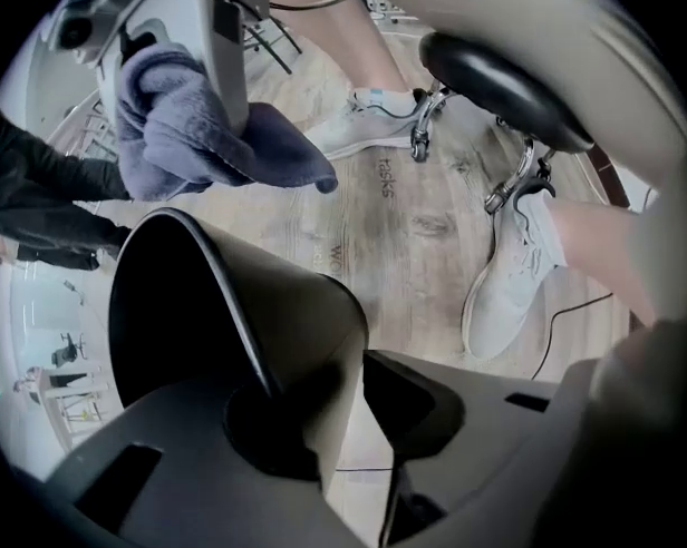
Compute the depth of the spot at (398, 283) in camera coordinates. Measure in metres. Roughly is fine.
Looks like 0.28m.
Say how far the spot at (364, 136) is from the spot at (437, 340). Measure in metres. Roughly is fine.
About 0.42m apart.
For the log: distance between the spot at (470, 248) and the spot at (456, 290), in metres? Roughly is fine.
About 0.08m apart.
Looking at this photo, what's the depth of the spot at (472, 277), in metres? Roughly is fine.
Its depth is about 0.26m.
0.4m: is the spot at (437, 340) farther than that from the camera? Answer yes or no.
no
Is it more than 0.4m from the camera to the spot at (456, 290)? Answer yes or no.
no
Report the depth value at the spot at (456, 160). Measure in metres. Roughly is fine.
Approximately 0.29m.
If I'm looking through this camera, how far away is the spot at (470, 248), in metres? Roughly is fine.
I'd say 0.26m.
